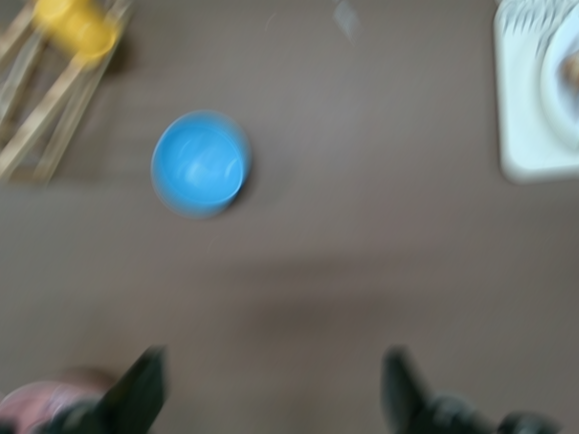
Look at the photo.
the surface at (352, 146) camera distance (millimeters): 565
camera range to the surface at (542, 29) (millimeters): 531
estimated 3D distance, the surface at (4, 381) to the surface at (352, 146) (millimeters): 715
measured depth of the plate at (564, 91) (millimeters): 535
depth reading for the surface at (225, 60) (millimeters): 567
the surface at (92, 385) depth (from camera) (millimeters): 601
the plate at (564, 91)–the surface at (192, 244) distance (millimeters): 610
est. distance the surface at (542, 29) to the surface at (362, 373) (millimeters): 594
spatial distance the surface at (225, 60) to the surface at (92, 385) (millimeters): 560
